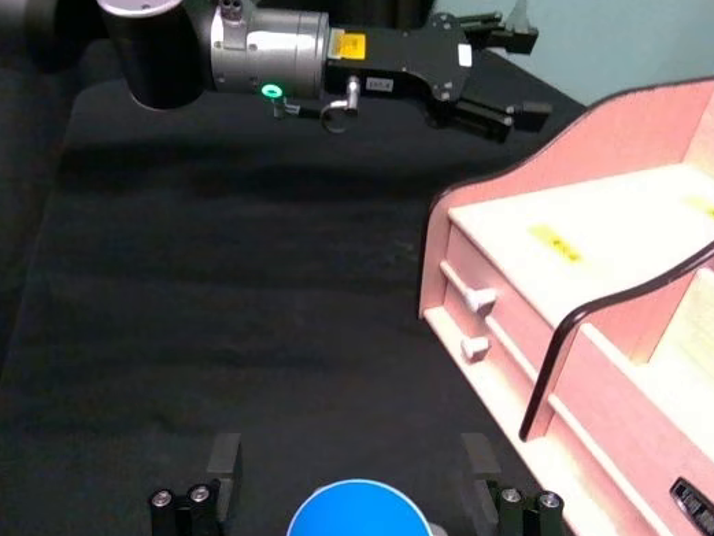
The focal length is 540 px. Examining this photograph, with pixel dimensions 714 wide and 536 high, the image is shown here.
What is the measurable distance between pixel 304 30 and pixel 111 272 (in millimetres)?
221

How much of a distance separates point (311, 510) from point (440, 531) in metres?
0.055

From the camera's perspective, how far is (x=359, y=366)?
329mm

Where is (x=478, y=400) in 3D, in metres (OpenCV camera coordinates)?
(0.069, 0.076, 0.311)

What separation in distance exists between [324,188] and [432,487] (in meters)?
0.300

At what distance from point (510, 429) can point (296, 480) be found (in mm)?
117

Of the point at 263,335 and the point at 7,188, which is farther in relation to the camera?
the point at 7,188

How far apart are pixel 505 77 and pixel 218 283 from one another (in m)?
0.540

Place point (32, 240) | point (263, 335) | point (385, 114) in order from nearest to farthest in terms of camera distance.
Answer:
1. point (263, 335)
2. point (385, 114)
3. point (32, 240)

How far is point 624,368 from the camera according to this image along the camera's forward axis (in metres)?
0.213

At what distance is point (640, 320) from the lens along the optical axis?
24.7cm

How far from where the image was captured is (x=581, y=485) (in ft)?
0.851

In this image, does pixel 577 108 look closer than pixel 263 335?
No

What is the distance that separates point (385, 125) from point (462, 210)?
32.3 centimetres

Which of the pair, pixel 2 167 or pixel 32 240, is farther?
pixel 32 240

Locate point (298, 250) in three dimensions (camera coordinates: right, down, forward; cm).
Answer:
(-4.6, -1.4, 42.1)

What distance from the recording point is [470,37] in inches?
15.37

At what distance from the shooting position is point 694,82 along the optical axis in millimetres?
328

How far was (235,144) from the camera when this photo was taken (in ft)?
1.852

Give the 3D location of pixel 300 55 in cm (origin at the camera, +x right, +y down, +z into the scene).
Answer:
(-3.7, -13.8, 35.2)

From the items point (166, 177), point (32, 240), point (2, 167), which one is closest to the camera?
point (166, 177)

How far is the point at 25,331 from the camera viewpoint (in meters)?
0.343

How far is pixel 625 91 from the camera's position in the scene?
0.315 m
